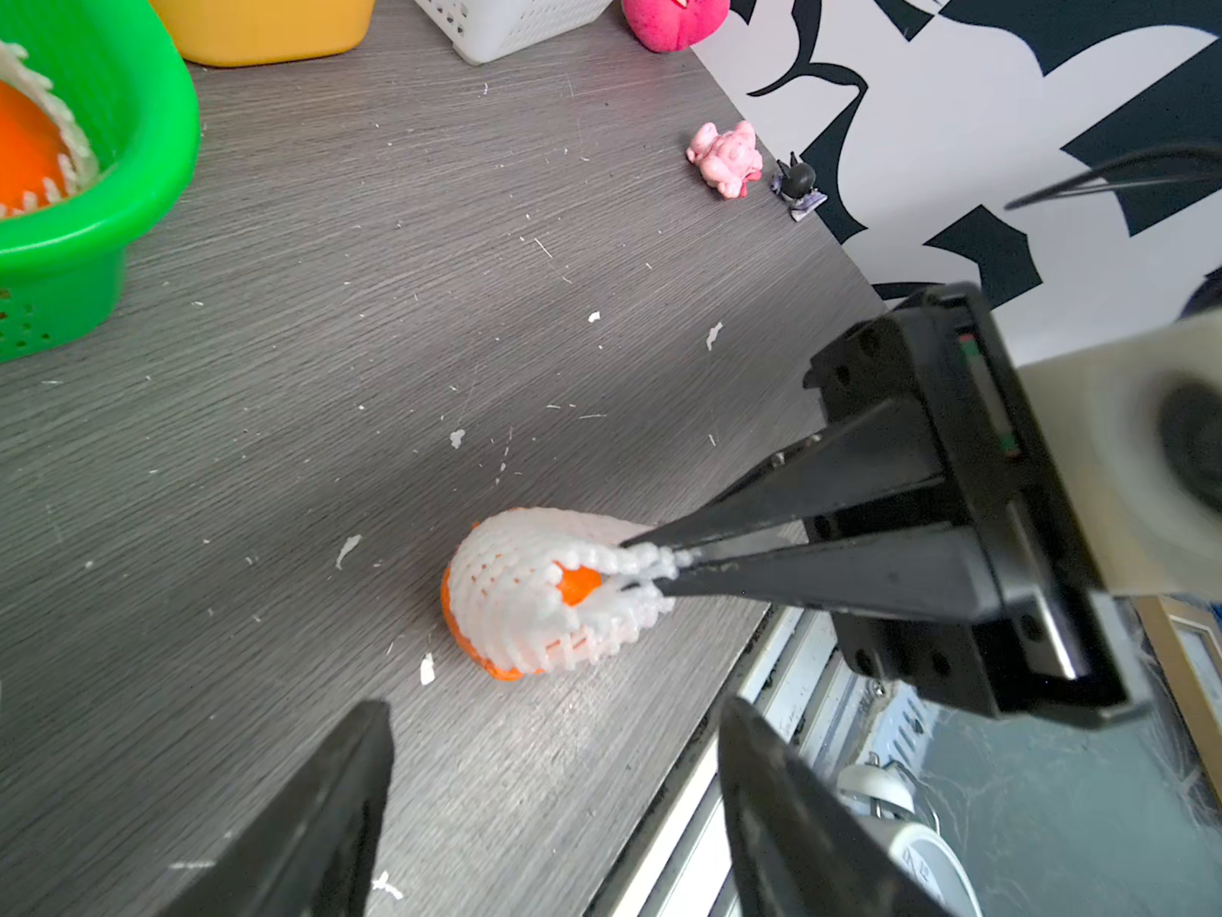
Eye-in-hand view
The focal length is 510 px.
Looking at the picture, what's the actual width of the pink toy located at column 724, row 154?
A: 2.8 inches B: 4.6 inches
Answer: A: 2.8 inches
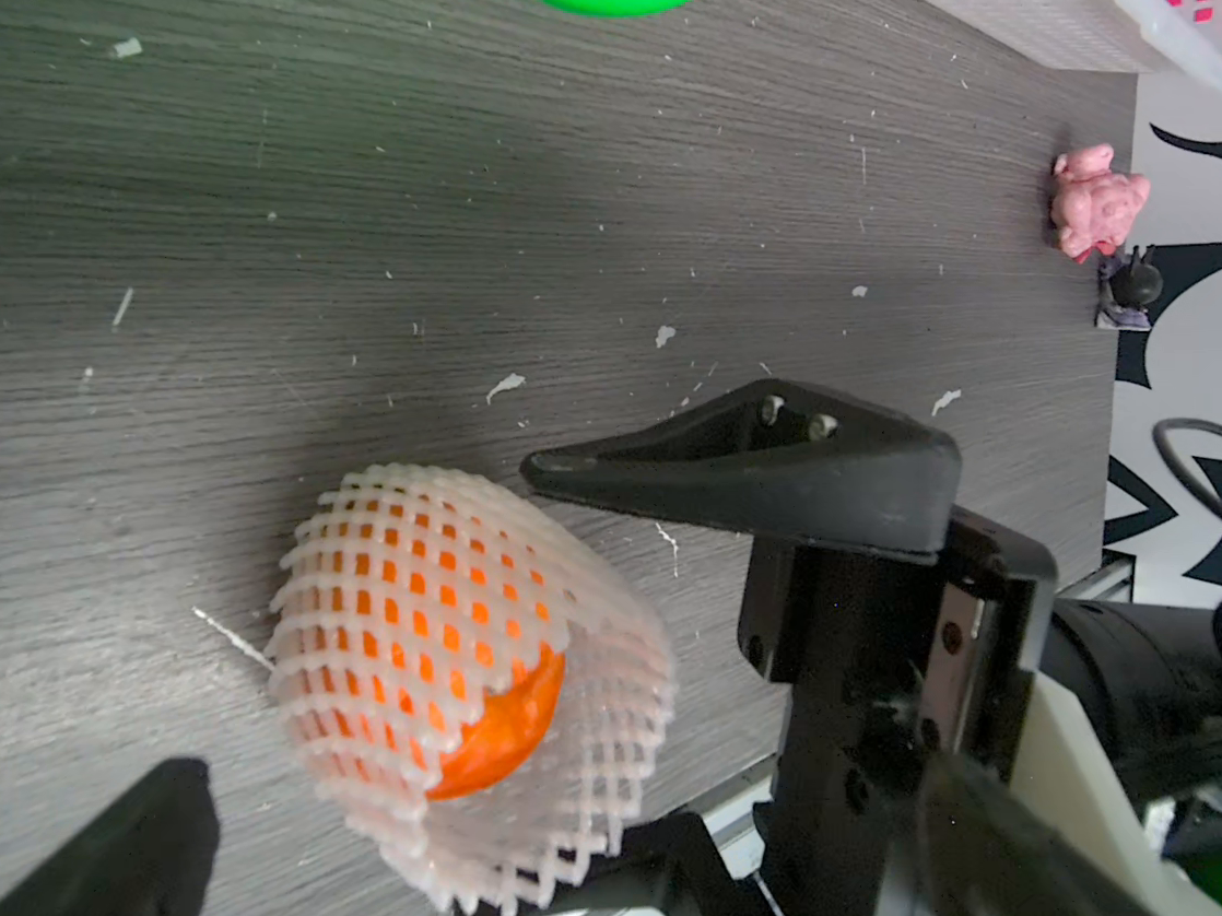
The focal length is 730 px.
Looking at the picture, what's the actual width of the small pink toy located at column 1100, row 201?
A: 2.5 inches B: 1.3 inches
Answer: A: 2.5 inches
